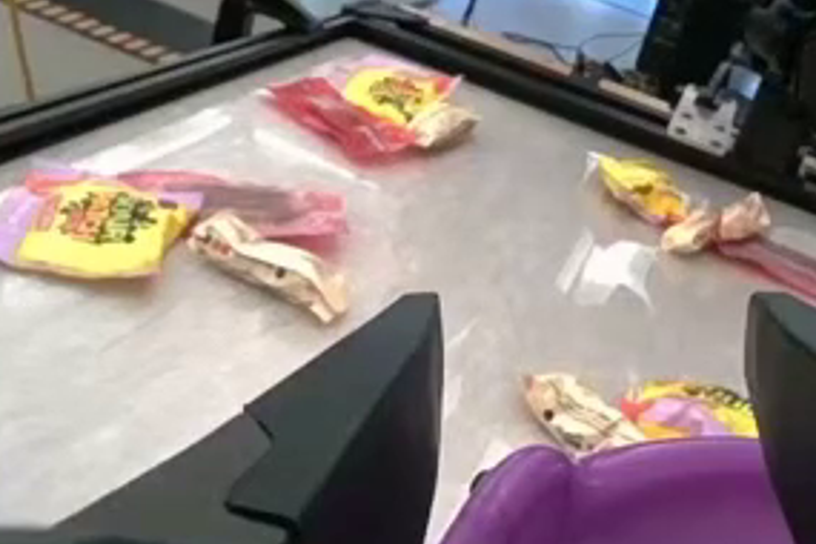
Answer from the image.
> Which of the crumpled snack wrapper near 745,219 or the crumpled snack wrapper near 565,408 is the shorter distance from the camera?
The crumpled snack wrapper near 565,408.
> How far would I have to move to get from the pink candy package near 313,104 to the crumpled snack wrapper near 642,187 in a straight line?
0.23 metres.
